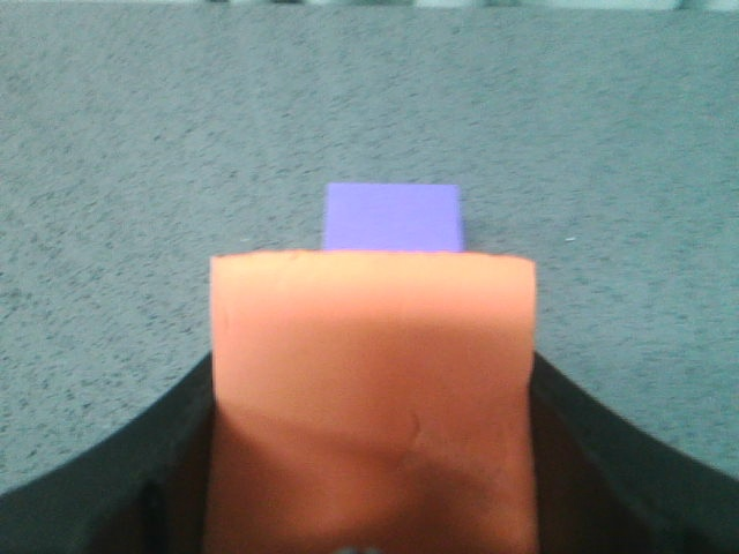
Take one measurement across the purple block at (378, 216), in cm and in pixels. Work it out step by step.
Actual size ~ 6.0 cm
Opposite edges: (326, 216), (460, 218)
Apparent size = sqrt((460 - 326)**2 + (218 - 216)**2) = 134 px
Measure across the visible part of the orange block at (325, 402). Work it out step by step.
Actual size ~ 5.3 cm
Opposite edges: (216, 402), (528, 402)
Apparent size = 528 - 216 = 312 px
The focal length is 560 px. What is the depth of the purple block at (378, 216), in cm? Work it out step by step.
Depth = focal length * actual size / apparent size = 560 * 6.0 / 134 = 25.1 cm
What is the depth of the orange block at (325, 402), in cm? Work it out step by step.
Depth = focal length * actual size / apparent size = 560 * 5.3 / 312 = 9.5 cm
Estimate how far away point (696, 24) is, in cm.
40.4
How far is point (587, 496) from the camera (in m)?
0.077
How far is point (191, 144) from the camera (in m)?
0.355
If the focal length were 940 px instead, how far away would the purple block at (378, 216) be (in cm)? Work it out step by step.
Depth = focal length * actual size / apparent size = 940 * 6.0 / 134 = 42.1 cm
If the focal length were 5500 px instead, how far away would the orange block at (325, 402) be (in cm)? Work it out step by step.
Depth = focal length * actual size / apparent size = 5500 * 5.3 / 312 = 93.4 cm
